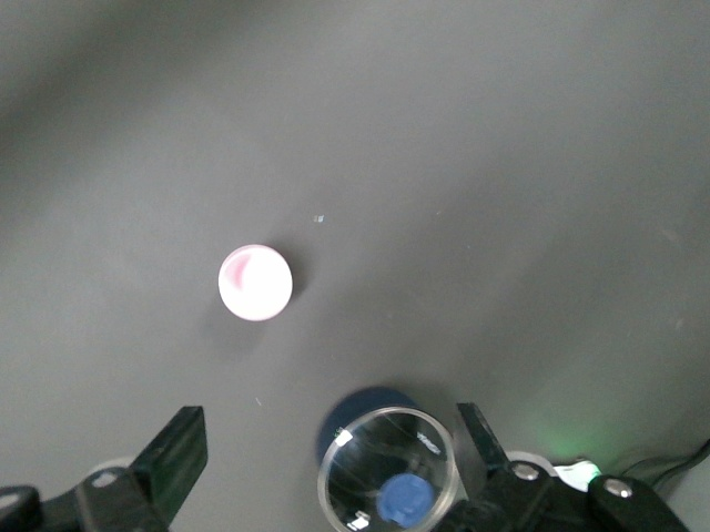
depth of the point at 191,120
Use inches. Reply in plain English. Roughly 19.7 inches from the viewpoint.
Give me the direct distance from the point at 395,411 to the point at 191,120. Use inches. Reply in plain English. Roughly 16.4 inches in a straight line.
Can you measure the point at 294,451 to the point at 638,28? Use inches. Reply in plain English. Around 31.1 inches.
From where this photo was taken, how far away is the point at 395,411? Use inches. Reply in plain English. That's 19.7 inches.
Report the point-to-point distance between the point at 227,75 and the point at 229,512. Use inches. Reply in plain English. Around 21.4 inches.
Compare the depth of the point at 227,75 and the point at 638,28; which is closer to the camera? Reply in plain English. the point at 227,75
